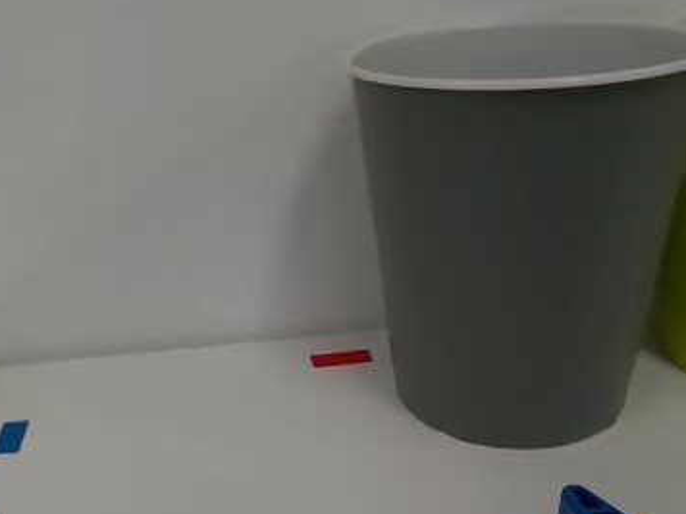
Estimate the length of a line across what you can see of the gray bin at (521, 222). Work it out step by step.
True size ≈ 28.4 cm
Edge pixels: (535, 25), (554, 444)
Size in pixels = √((554 − 535)² + (444 − 25)²) = 419 px
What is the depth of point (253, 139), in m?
0.548
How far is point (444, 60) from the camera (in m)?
0.523
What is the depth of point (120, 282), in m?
0.592
